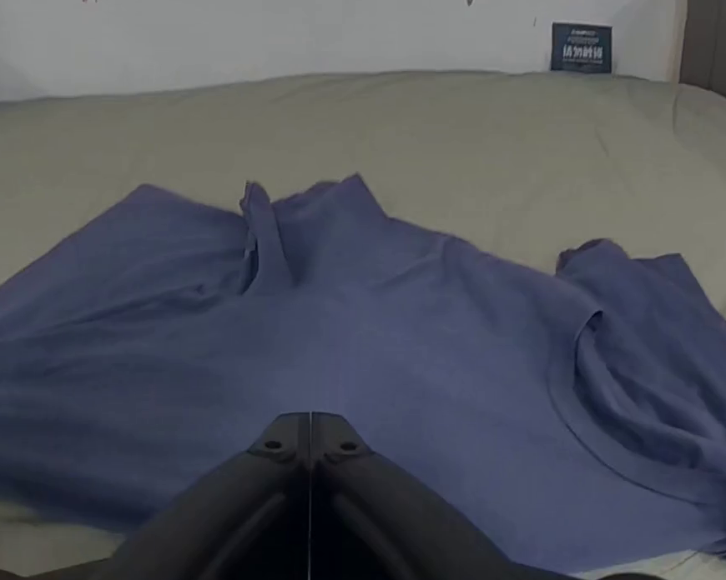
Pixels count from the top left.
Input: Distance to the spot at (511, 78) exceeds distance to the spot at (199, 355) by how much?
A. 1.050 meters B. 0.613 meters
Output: B
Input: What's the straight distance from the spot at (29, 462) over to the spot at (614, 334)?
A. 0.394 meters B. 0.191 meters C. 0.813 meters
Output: A
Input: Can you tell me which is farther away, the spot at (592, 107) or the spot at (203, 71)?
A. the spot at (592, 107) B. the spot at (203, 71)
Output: B
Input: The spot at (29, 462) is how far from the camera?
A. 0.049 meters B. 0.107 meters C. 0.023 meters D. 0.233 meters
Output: D
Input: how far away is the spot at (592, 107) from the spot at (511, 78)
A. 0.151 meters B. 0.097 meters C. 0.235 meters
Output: C
